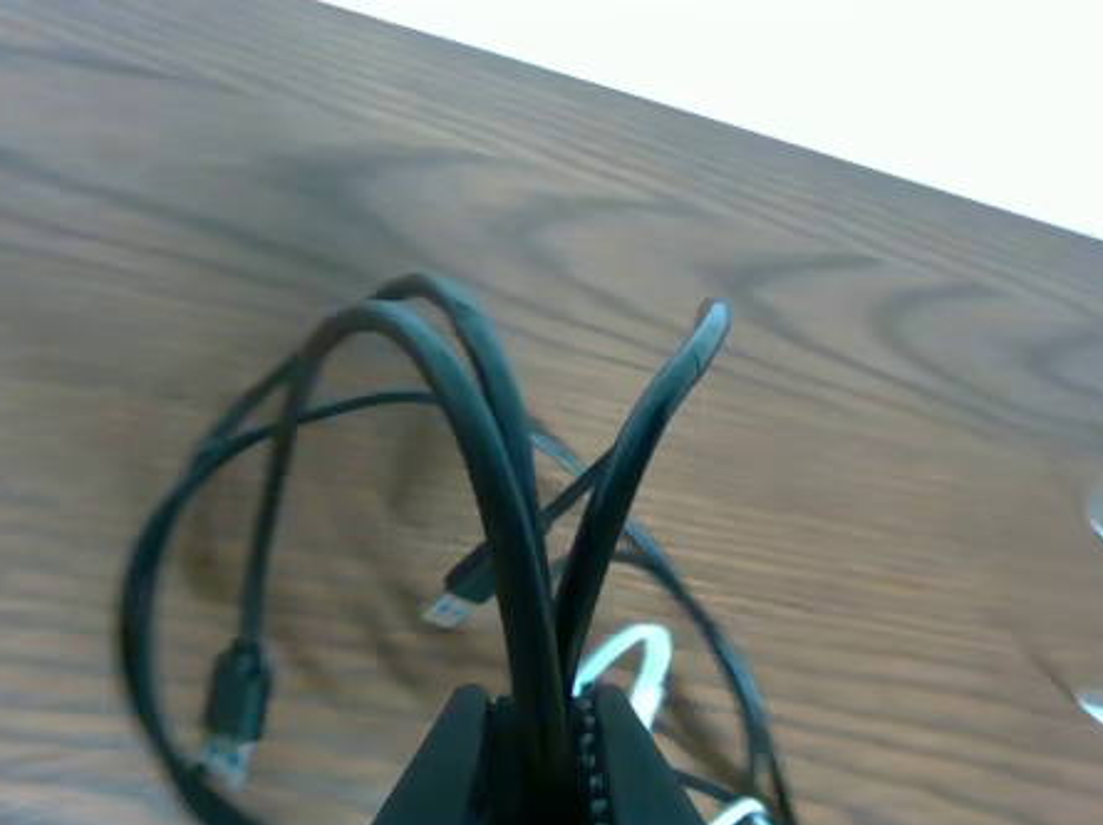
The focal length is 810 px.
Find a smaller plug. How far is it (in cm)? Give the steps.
Pixel: (241, 677)
Edges: (222, 782), (250, 643)
Apparent size = √((250 − 222)² + (782 − 643)²) = 142 px
Actual size ≈ 4.3 cm
Distance = focal length × actual size ÷ apparent size = 810 × 4.3 ÷ 142 = 24.5 cm
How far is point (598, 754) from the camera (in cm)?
7.6
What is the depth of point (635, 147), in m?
0.40
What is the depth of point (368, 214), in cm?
33.7
